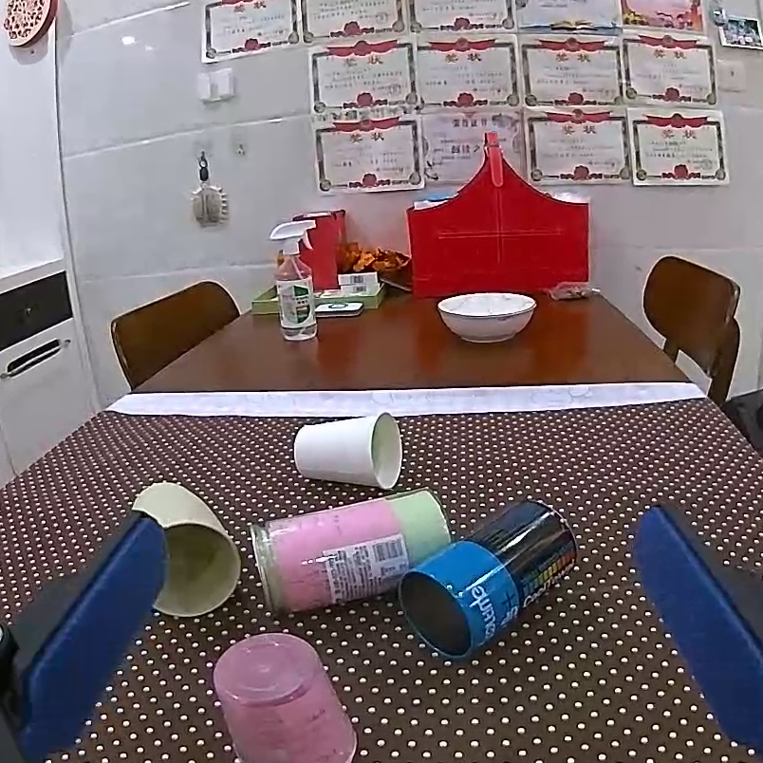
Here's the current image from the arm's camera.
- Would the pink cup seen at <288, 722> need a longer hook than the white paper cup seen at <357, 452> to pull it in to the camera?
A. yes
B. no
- B
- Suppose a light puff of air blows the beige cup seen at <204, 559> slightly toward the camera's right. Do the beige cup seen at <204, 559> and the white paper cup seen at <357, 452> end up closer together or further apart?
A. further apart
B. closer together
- B
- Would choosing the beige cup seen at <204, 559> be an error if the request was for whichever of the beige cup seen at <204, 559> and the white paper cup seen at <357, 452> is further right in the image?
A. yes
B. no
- A
